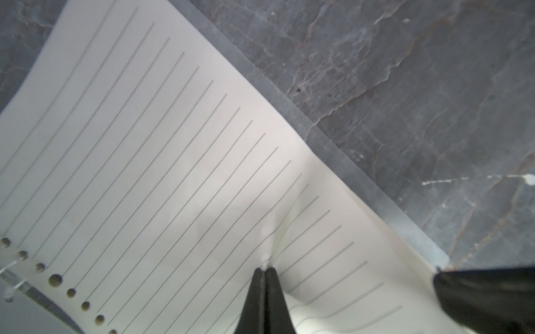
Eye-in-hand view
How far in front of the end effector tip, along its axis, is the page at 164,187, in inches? 0.7
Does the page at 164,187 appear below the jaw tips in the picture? no
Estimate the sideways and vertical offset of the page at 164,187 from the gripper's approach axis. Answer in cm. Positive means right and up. (-5.2, 3.7)
